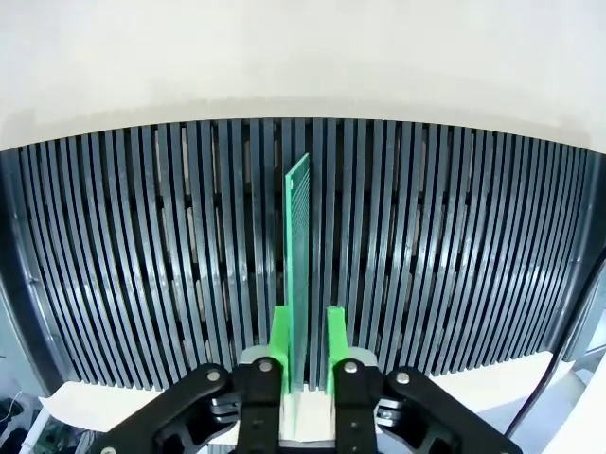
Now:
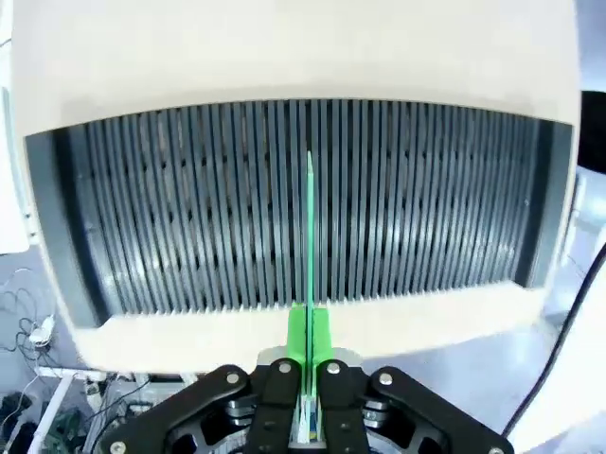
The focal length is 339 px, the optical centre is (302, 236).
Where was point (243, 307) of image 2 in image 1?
hidden
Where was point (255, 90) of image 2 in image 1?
[235, 103]
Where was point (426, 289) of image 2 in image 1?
[452, 370]
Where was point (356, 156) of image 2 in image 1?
[375, 203]
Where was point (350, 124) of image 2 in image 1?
[369, 156]
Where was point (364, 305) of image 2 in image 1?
hidden
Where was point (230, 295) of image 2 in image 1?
hidden
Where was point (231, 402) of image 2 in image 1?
on the gripper
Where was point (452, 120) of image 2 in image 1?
[504, 154]
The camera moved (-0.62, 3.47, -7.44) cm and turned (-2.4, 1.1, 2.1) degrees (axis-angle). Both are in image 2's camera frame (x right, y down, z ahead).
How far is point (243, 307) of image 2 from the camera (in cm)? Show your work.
Same point in image 1: hidden, so can't triangulate
Estimated depth: about 29.5 cm
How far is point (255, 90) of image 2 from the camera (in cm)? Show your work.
Same point in image 1: (235, 103)
Lens distortion: too large to triangulate
Estimated depth: about 24.8 cm
